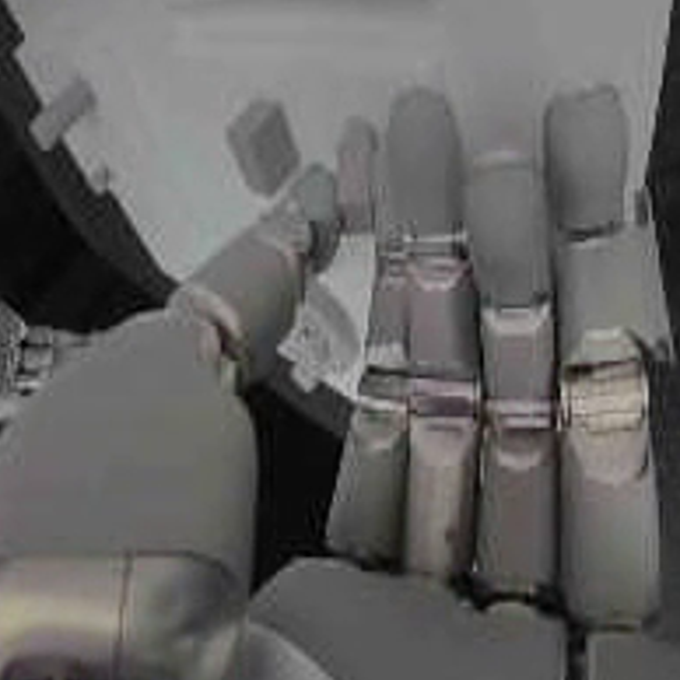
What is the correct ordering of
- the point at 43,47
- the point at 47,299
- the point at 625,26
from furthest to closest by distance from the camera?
the point at 47,299 → the point at 43,47 → the point at 625,26

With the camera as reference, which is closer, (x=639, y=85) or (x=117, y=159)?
(x=639, y=85)

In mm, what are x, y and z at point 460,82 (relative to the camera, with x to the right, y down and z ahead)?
(32, -53, 113)

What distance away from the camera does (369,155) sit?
0.425 ft

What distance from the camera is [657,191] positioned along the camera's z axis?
10.2 centimetres

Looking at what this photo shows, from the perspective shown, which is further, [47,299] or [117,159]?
[47,299]

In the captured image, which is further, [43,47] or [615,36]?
[43,47]

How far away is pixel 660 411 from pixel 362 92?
136mm

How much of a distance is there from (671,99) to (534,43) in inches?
1.29

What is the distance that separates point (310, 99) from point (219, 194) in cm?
10.6

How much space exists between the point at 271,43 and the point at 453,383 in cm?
10.0

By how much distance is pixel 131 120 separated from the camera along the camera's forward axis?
234 mm

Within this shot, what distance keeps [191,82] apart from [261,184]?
2.44 inches

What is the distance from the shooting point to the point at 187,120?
200 millimetres

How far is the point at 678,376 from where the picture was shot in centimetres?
13.6

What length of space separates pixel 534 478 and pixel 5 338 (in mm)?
441

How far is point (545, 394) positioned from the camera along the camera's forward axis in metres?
0.09

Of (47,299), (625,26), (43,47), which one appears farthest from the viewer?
(47,299)

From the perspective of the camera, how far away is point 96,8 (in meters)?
0.18

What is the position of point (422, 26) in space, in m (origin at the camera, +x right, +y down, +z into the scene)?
(0.021, -0.062, 0.108)

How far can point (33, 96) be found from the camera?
354 millimetres

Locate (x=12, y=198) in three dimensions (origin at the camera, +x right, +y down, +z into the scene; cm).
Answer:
(-89.4, -29.9, 108.5)

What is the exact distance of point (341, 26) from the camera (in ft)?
0.39
